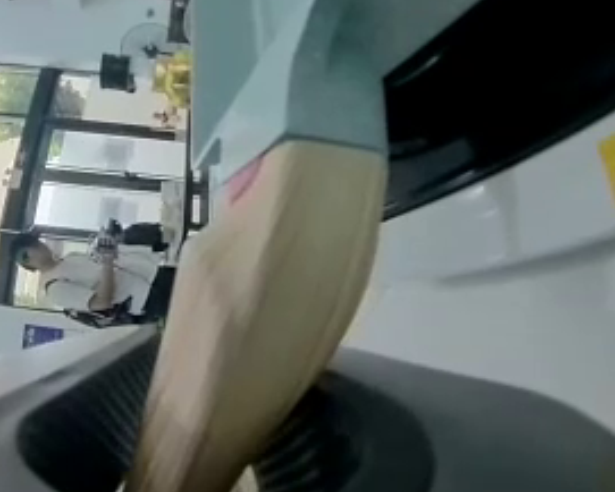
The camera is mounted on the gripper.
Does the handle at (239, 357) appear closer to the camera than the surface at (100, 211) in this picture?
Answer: yes
